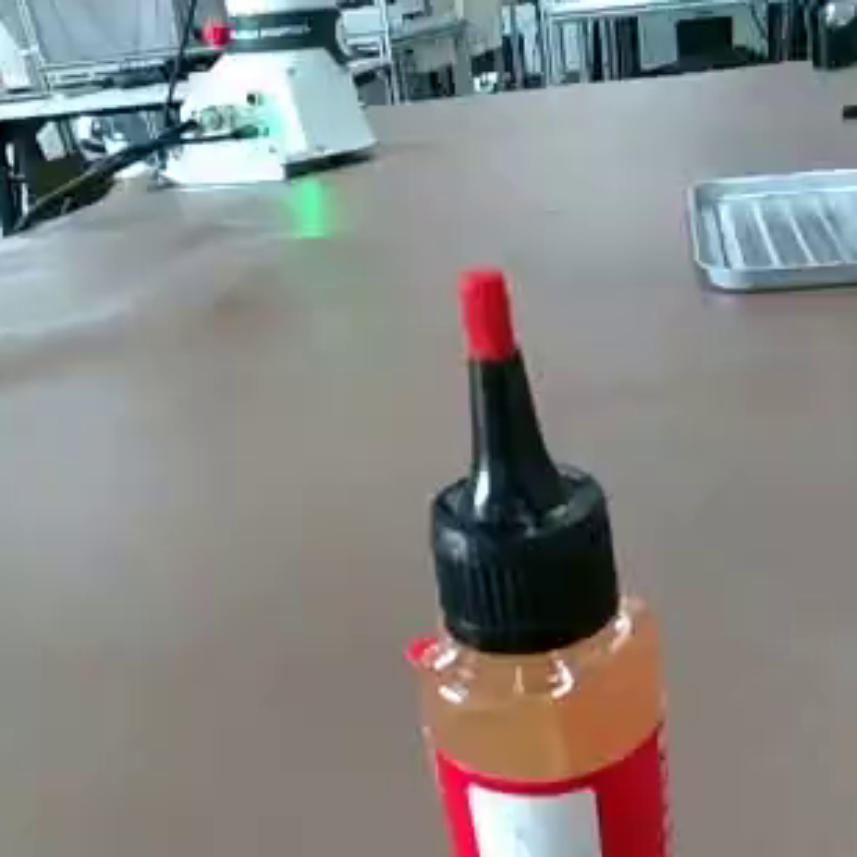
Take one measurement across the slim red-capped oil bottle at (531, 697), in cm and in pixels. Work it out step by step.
Actual size ≈ 3.1 cm
Edges: (423, 705), (661, 689)
Apparent size = √((661 − 423)² + (705 − 689)²) = 239 px
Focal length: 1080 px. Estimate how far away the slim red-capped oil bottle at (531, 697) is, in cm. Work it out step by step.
Depth = focal length × actual size / apparent size = 1080 × 3.1 / 239 = 14.0 cm
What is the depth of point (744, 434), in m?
0.402
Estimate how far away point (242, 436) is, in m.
0.449
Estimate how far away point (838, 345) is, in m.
0.481
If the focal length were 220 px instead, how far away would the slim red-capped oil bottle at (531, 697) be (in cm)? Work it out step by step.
Depth = focal length × actual size / apparent size = 220 × 3.1 / 239 = 2.9 cm
